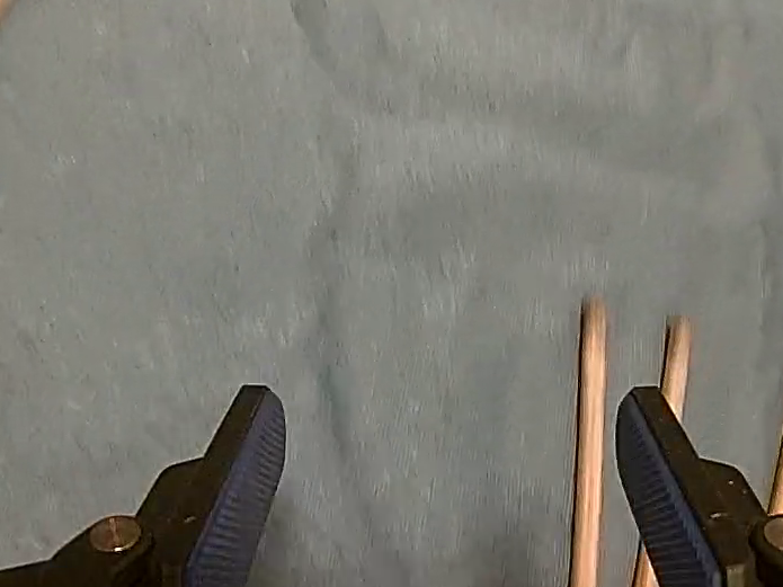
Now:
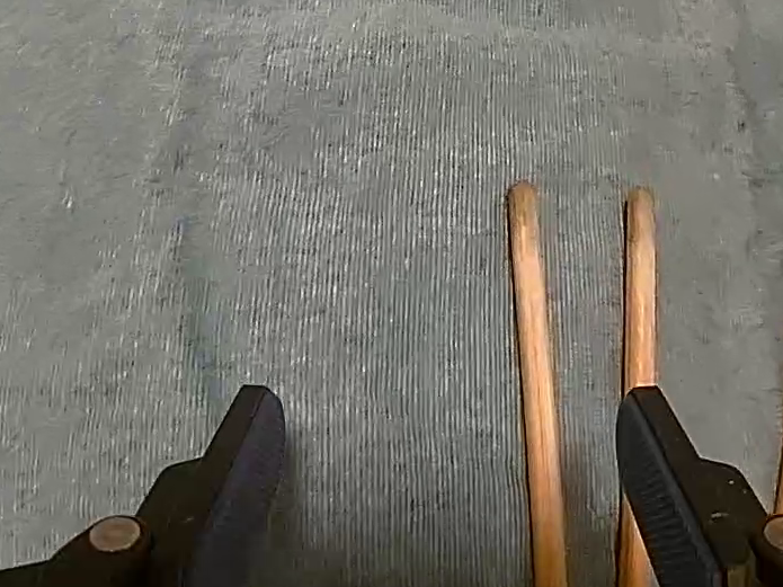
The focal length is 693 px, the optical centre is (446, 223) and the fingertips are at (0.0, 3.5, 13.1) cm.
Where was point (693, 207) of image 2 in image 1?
[720, 336]
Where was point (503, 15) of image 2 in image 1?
[592, 153]
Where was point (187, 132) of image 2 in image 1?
[336, 212]
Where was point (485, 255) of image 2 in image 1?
[560, 354]
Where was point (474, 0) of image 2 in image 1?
[572, 137]
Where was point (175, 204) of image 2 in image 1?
[322, 273]
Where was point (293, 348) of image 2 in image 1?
[407, 409]
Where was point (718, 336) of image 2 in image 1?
[724, 441]
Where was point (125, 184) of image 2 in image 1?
[278, 246]
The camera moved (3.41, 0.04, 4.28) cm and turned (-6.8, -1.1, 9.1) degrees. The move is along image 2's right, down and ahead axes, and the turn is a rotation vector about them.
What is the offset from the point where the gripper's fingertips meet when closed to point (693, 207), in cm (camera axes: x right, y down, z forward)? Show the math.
Same point in image 1: (720, 336)
Lens distortion: too large to triangulate
Depth ≈ 18.8 cm
Right of the camera ≈ 7.0 cm
Down from the camera ≈ -0.5 cm
From the fingertips = (right, down, depth) - fingertips = (7.0, -0.5, 18.8) - (0.0, 3.5, 13.1) = (7.0, -4.0, 5.7) cm
Would the fingertips close on that exact spot? no
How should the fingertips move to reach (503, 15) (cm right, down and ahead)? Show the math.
Same point in image 1: (592, 153)
Lens distortion: small
Corrected for the turn = (592, 153) rotated by (6.8, 1.1, -9.1) degrees = (589, 44)
Shift in x = 589 - 503 = 86 px
Pixels from centre = 589 - 446 = 143 px
Depth = (focal length * move right - pixels from centre * move ahead) / shift = (693 * 3.41 - 143 * 4.28) / 86 = (2363.13 - 612.04) / 86 = 1751.09 / 86 = 20.4 cm
Right of the camera ≈ 1.7 cm
Down from the camera ≈ -6.3 cm
From the fingertips = (right, down, depth) - fingertips = (1.7, -6.3, 20.4) - (0.0, 3.5, 13.1) = (1.7, -9.8, 7.3) cm
Would the fingertips close on that exact spot? no
